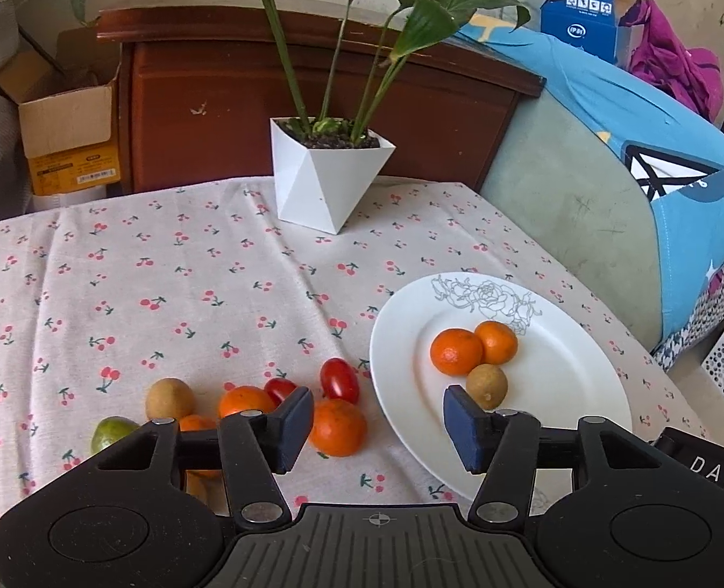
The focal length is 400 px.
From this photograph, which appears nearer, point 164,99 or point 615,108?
point 164,99

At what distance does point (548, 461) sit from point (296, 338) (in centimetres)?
19.0

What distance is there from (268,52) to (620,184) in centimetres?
38.0

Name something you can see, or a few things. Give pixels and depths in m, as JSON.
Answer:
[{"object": "plate", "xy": [584, 390], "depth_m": 0.266}]

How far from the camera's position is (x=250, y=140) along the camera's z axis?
35.7 centimetres

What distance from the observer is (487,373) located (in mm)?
228

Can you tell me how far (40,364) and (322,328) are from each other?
0.19 metres

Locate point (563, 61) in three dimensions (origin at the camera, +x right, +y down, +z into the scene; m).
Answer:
(0.247, -0.294, 0.394)

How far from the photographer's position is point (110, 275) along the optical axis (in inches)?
9.86

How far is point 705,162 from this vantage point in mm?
270

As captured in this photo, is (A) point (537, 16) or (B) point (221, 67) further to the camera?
(A) point (537, 16)

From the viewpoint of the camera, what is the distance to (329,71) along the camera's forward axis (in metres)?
0.33

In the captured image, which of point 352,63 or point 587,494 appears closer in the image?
point 587,494

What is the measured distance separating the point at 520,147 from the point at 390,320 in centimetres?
35.7

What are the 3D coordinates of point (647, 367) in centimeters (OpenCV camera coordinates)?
(27.0, 7.0, 30.7)

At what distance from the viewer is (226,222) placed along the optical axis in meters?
0.33

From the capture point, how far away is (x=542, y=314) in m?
0.31

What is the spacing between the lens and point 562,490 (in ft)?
0.63
